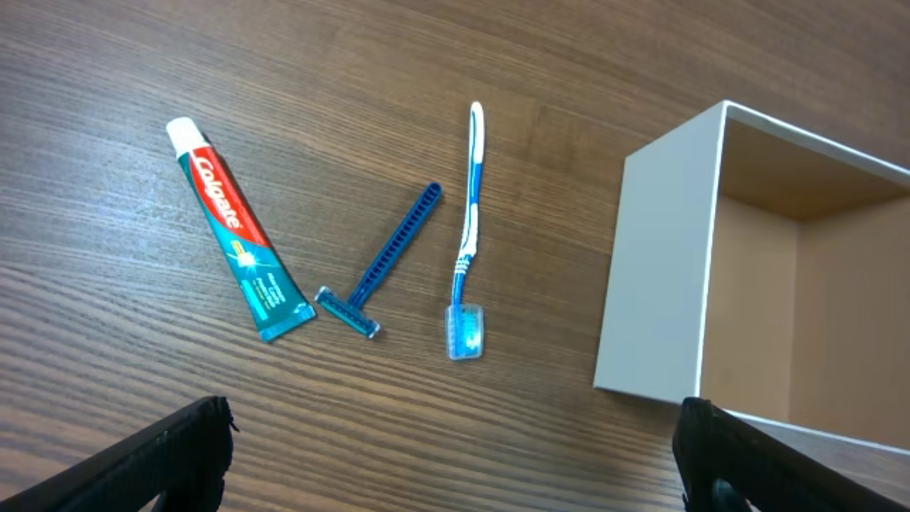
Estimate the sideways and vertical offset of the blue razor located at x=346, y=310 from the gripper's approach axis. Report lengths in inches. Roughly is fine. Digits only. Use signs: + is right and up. -3, -3
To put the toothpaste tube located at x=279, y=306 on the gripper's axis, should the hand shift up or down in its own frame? down
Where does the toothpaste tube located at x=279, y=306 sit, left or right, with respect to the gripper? left
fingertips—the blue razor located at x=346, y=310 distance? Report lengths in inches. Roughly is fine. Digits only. 8
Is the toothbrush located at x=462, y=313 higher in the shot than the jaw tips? Yep
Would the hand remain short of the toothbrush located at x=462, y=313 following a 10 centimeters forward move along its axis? Yep
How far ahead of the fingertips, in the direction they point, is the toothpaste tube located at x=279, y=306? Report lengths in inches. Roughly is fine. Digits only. 7
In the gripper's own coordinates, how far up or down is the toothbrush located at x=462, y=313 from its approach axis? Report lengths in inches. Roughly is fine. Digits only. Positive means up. -4
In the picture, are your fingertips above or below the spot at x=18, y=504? Above
